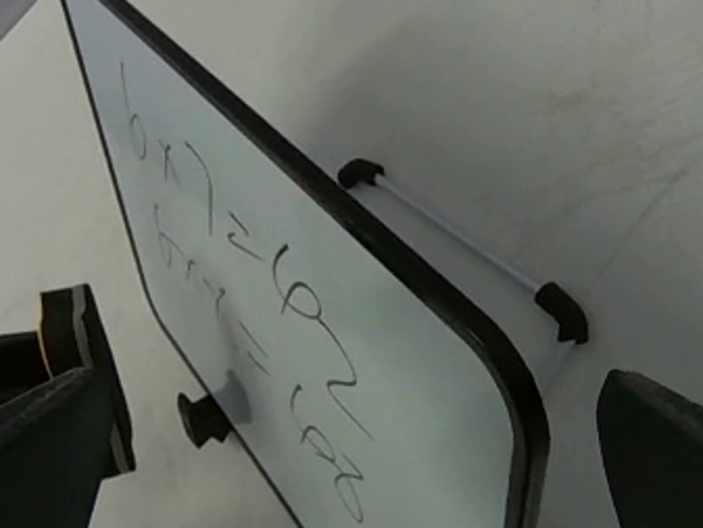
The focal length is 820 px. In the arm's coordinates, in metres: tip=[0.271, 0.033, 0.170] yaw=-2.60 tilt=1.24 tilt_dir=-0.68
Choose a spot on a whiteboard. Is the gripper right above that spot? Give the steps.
Whiteboard: at (380, 399)
Going straight down, the gripper lands at: (452, 385)
Offset right in the image ~ -0.040 m
Offset up in the image ~ 0.001 m
Image right, in the arm's axes = (cos(yaw), sin(yaw)) = (cos(-2.60), sin(-2.60)) = (-0.857, -0.516)
Image up, in the arm's axes = (-sin(yaw), cos(yaw)) = (0.516, -0.857)
Move = offset right * image right + offset up * image up = -0.040 * (-0.857, -0.516) + 0.001 * (0.516, -0.857) = (0.035, 0.020) m
Goal = tip + move = (0.271, 0.033) + (0.035, 0.020) = (0.306, 0.053) m
Distance to move = sqrt(0.035**2 + 0.020**2) = 0.040 m
Lined up (within 0.02 m)? 0.040 >= 0.02, so no
